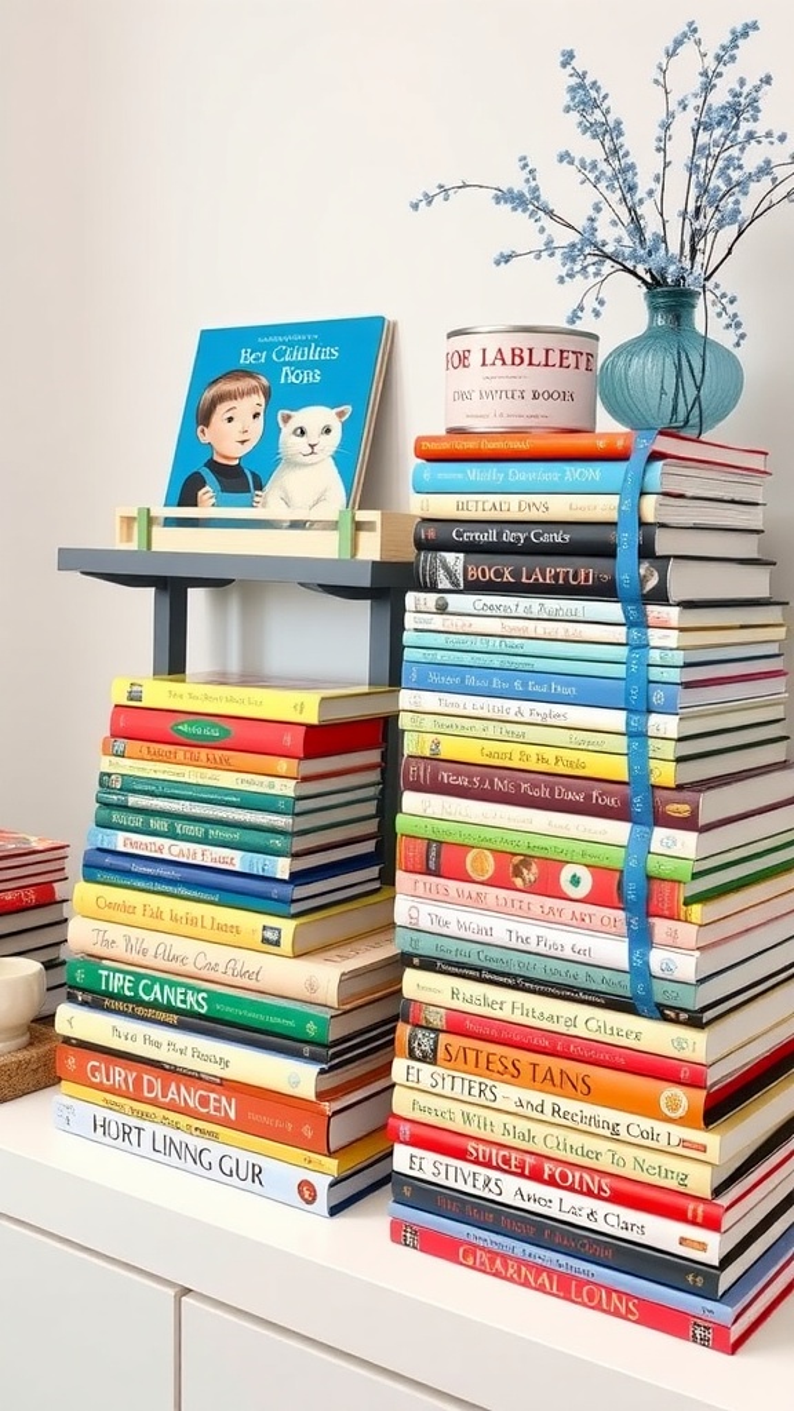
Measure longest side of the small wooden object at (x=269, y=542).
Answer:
The object referred to as the small wooden object at (x=269, y=542) is roughly 0.27 meters long.
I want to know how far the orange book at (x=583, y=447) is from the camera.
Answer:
The orange book at (x=583, y=447) sits 1.62 meters from the camera.
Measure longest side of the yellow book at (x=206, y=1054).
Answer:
The longest side of the yellow book at (x=206, y=1054) is approximately 0.27 meters.
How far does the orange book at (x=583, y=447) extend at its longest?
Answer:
The overall length of the orange book at (x=583, y=447) works out to 0.27 meters.
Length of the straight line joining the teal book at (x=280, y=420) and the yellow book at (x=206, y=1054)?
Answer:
distance from the teal book at (x=280, y=420) to the yellow book at (x=206, y=1054) is roughly 0.64 meters
